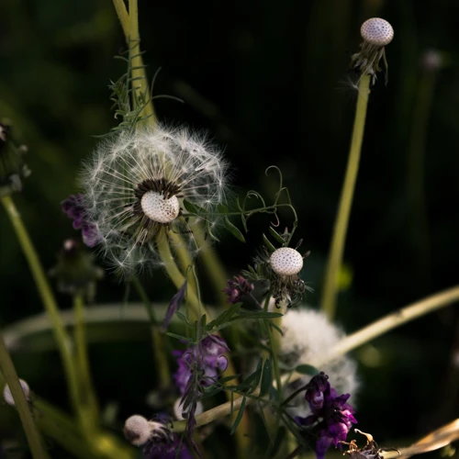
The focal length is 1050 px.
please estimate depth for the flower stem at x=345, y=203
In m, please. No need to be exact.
0.36 meters.

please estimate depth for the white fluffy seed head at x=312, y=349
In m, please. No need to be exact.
0.35 meters.

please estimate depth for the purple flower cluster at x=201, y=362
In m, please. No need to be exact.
0.29 meters.

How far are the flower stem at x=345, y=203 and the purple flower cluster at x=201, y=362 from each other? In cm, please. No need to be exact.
10 centimeters.

